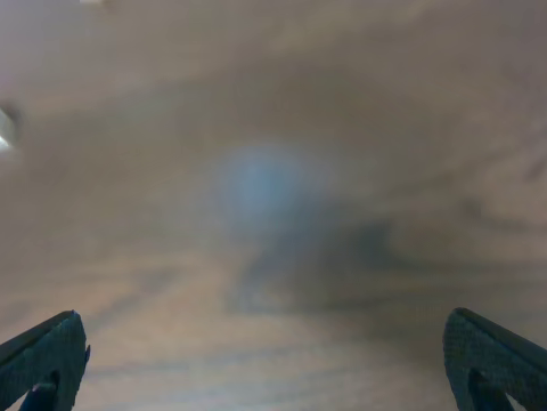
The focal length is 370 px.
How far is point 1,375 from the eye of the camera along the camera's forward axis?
64mm

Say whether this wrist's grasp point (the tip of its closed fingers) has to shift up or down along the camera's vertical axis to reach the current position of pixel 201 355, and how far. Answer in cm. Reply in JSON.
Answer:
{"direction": "down", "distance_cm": 6.3}

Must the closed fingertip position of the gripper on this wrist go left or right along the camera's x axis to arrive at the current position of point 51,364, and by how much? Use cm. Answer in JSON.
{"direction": "left", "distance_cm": 4.5}

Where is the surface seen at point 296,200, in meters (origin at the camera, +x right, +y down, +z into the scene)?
(0.017, -0.004, 0.277)

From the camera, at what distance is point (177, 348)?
0.242 m

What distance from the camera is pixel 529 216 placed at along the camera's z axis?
0.834 feet

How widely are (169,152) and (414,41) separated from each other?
0.234 meters

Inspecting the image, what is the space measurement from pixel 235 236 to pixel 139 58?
214mm

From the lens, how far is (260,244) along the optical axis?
265 millimetres

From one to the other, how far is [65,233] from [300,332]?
0.646ft

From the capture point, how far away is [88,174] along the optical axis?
0.306 metres

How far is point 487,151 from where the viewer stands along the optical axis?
0.277 metres

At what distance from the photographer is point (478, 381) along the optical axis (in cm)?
8.4

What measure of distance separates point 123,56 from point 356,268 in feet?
0.984

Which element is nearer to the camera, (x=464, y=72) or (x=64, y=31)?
(x=464, y=72)

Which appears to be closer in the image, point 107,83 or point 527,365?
point 527,365

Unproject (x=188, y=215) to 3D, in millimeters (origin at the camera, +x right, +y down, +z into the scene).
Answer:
(-65, 7, 281)

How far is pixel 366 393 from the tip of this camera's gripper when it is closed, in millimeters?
159

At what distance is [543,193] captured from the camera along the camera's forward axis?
259 mm

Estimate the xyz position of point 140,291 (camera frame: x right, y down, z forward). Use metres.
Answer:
(-0.095, 0.061, 0.260)

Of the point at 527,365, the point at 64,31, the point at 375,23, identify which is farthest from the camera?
the point at 64,31

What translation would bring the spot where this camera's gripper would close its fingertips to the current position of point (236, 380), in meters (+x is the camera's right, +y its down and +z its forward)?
(-0.019, 0.075, 0.135)

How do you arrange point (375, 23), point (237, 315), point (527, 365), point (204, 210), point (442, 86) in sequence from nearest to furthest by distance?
point (527, 365), point (237, 315), point (204, 210), point (442, 86), point (375, 23)

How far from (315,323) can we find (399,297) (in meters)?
0.057

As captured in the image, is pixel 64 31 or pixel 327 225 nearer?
pixel 327 225

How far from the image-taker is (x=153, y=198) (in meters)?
0.290

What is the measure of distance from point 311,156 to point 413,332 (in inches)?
5.60
